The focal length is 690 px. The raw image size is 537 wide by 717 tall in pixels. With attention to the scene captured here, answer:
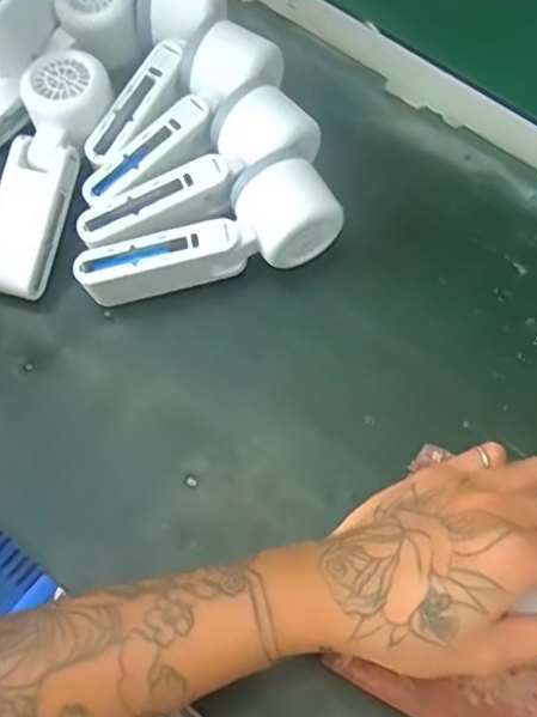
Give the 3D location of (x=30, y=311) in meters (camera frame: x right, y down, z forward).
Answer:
(-0.157, -0.031, 0.458)

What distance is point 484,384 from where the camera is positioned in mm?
433

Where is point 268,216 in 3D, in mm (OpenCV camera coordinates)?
(0, -86, 421)

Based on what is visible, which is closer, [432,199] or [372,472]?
[372,472]

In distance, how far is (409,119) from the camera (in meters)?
0.494

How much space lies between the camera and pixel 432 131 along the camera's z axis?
490mm

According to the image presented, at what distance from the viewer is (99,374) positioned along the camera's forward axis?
44.3cm

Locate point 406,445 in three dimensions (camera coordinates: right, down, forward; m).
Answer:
(0.085, 0.054, 0.418)

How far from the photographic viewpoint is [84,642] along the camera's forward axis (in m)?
0.302

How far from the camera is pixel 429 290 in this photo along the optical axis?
0.464m

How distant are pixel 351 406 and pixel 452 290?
0.356 feet

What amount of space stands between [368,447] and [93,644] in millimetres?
196

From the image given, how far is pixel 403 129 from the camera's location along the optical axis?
491 mm

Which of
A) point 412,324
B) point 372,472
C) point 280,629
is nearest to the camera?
point 280,629

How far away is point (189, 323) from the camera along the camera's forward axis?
1.486 ft

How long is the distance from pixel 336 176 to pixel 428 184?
64 mm

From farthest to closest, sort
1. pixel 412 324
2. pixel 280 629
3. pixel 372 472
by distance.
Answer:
1. pixel 412 324
2. pixel 372 472
3. pixel 280 629

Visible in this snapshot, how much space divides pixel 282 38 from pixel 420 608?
41.6cm

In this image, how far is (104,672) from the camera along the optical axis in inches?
11.66

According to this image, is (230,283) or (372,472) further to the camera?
(230,283)

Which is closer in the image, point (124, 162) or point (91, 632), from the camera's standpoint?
point (91, 632)

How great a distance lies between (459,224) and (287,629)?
11.85 inches

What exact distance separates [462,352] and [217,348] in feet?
0.525
